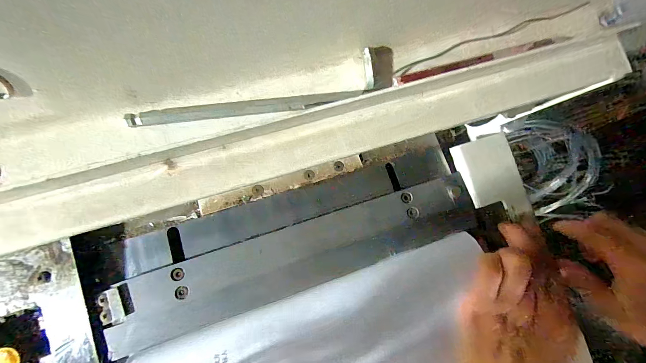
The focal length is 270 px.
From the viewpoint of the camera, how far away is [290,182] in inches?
10.16

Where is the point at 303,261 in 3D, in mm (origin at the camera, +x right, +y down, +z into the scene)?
(-17, 69, 239)

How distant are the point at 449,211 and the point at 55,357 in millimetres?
342

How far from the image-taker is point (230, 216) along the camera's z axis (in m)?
0.248

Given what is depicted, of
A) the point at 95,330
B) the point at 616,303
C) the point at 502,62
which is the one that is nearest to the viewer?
the point at 502,62

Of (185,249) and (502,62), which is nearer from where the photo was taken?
(502,62)

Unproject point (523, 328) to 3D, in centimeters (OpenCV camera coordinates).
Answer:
(14.9, 11.0, 20.5)

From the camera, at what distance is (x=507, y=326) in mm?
207

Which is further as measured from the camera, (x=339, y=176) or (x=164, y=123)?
(x=339, y=176)

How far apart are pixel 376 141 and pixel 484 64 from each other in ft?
0.250

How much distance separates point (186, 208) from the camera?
9.55 inches

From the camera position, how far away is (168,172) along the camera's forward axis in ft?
0.446

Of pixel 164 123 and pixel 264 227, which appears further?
pixel 264 227

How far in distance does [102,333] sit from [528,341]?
1.053ft

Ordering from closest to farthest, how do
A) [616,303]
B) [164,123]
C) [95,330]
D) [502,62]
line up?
[164,123] → [502,62] → [95,330] → [616,303]

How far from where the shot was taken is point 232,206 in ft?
0.816

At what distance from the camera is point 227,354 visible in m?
0.199

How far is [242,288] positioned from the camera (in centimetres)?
22.9

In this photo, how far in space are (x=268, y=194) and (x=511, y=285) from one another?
0.210 m

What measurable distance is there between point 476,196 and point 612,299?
14.5 centimetres

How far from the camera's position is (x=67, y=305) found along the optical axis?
0.209 metres

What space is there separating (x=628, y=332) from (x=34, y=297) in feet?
1.593

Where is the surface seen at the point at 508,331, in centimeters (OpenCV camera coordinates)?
(13.9, 11.3, 20.7)
